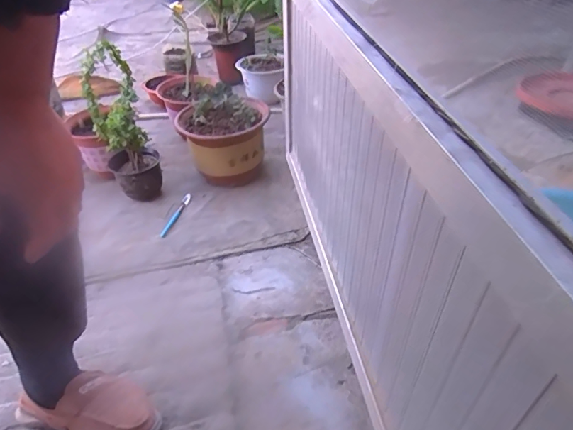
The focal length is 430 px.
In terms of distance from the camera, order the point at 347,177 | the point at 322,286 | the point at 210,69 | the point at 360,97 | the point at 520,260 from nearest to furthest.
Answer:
the point at 520,260 < the point at 360,97 < the point at 347,177 < the point at 322,286 < the point at 210,69

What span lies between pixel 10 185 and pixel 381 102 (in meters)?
0.314

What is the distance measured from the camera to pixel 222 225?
1.276m

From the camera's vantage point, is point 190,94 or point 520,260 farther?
point 190,94

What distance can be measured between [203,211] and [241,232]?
0.178m

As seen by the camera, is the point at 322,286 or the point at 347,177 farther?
the point at 322,286

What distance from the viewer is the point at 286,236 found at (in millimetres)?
1224

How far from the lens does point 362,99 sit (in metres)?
0.384

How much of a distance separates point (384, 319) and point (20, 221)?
35.3cm

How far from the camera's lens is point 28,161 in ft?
1.169

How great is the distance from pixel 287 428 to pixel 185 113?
108.1 centimetres

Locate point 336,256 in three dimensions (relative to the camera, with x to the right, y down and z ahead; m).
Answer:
(0.070, 0.058, 0.599)

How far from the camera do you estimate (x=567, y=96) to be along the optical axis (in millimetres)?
1390

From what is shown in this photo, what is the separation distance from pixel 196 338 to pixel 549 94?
127.5 centimetres

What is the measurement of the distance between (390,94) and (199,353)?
2.019ft

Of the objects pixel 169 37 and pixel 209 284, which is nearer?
pixel 209 284

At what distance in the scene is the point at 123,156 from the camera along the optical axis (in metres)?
1.347

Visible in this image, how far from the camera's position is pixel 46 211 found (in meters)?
0.371

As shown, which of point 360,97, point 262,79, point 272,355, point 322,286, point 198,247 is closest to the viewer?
point 360,97

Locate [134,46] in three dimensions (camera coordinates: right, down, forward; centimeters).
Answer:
(-85.8, -95.0, 241.2)

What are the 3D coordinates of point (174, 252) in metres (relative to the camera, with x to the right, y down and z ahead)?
(-0.316, 0.107, 1.210)

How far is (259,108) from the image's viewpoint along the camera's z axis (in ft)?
4.536

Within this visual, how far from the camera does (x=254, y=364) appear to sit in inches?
28.51
